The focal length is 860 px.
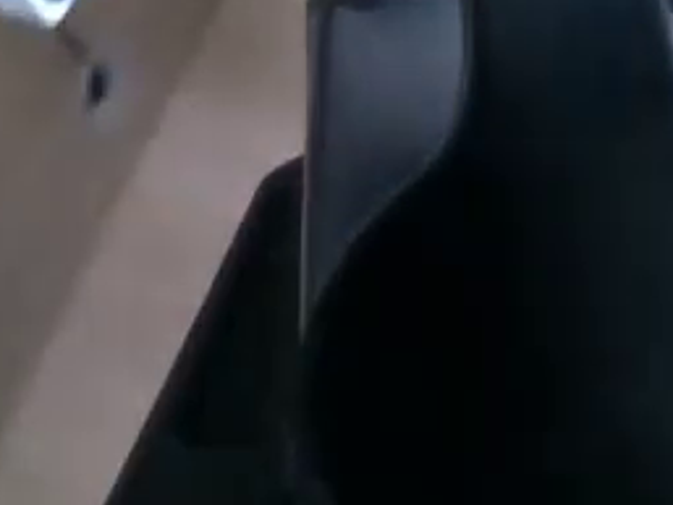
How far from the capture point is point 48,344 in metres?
0.507

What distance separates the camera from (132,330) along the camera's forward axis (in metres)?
0.503

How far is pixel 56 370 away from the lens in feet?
1.644

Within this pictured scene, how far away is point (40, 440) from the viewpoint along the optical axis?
486 millimetres

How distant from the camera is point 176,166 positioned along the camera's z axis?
53.8cm

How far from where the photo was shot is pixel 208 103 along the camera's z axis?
551 millimetres

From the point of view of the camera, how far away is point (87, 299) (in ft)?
1.684

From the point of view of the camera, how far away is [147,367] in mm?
495
